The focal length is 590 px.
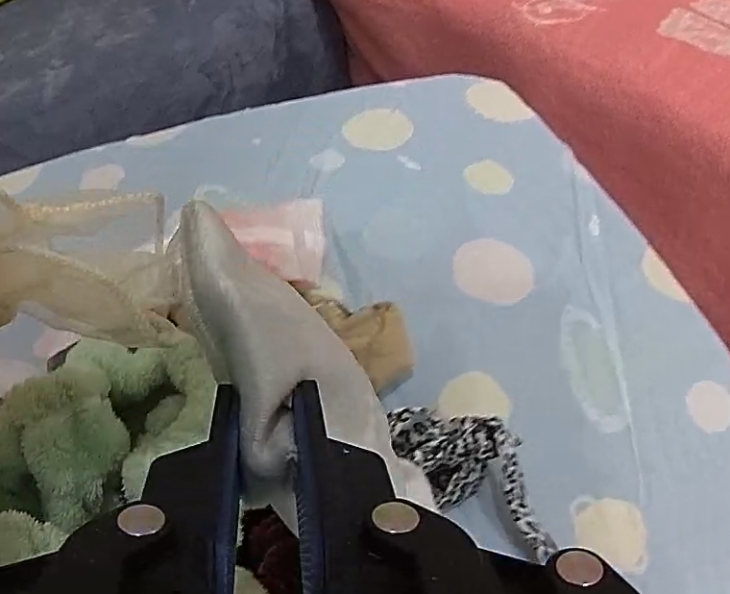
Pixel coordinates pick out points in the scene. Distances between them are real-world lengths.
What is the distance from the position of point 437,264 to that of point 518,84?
0.24 meters

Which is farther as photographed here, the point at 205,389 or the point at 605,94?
the point at 605,94

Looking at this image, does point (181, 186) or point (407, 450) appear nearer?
point (407, 450)

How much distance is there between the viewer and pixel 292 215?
0.25 metres

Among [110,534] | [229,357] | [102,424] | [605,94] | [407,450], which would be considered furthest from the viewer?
[605,94]

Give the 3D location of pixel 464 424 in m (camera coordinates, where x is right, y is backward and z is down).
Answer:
(0.041, -0.234, 0.051)

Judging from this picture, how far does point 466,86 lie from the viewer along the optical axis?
1.494 feet

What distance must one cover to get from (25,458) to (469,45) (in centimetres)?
47.6

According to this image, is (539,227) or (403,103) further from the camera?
(403,103)

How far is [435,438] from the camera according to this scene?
22.7cm

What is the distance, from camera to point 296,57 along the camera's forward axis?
0.68m

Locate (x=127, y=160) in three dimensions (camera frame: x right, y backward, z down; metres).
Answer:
(-0.173, -0.404, -0.100)

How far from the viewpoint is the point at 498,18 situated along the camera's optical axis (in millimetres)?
465

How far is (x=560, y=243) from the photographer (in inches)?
13.31

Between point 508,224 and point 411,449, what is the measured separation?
17.5 centimetres

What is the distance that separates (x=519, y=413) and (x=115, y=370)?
180 mm

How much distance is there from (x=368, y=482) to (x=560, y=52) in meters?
0.43

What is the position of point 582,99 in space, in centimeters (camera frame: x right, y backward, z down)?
(17.7, -43.2, -15.1)

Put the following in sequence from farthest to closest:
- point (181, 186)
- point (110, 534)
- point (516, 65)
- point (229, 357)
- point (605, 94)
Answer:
point (516, 65) > point (605, 94) > point (181, 186) > point (229, 357) > point (110, 534)

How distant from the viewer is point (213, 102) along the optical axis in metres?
0.63

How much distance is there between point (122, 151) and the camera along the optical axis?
0.41m

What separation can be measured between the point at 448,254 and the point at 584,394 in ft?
0.36

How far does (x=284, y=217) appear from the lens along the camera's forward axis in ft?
0.81
